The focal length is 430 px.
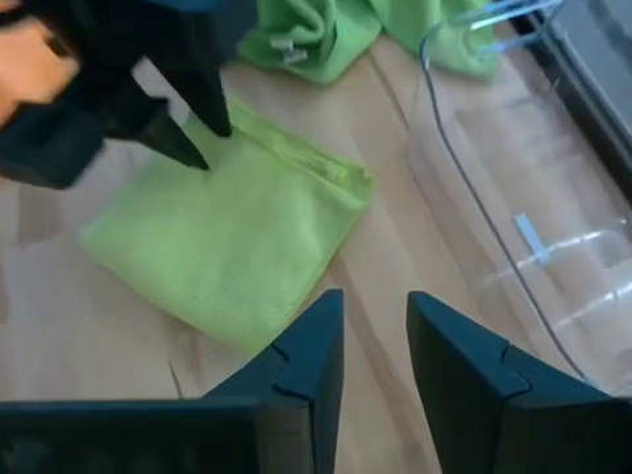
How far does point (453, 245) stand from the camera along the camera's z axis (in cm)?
30.7

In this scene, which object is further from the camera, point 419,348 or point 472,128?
point 472,128

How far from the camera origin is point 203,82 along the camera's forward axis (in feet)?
0.875

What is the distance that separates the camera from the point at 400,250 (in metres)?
0.306

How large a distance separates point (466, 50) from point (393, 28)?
67 mm

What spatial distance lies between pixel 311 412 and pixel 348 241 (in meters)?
0.256

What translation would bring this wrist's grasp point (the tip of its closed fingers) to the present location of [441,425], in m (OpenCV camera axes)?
(0.007, 0.019, -0.025)

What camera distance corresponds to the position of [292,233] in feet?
1.019

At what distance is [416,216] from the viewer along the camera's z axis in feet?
1.033

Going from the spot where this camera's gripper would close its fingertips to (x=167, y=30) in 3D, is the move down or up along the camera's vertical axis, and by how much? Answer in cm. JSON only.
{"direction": "up", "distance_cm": 11.3}

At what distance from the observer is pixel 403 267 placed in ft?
0.990

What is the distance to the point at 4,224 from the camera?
314mm

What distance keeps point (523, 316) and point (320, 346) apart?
26.2cm

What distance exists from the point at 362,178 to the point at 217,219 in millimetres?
112

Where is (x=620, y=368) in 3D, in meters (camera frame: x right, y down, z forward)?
(0.209, 0.090, 0.276)

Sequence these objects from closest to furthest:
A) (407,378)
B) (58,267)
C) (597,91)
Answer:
(407,378), (58,267), (597,91)

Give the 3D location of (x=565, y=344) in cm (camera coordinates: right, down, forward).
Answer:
(17.3, 7.4, 28.2)

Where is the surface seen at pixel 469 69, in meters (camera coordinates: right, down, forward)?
(0.130, -0.142, 0.350)

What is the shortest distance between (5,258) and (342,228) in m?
0.234

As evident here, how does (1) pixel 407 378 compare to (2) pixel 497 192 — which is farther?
(2) pixel 497 192

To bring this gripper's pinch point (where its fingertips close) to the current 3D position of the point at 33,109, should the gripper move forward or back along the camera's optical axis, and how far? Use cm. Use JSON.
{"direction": "forward", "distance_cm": 8.8}

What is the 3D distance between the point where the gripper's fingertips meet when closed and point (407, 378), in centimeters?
19.0

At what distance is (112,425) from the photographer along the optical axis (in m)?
0.035

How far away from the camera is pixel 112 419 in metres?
0.035

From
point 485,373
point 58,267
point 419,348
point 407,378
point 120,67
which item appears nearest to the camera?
point 485,373

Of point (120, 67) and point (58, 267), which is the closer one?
point (120, 67)

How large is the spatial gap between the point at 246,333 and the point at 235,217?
0.084 metres
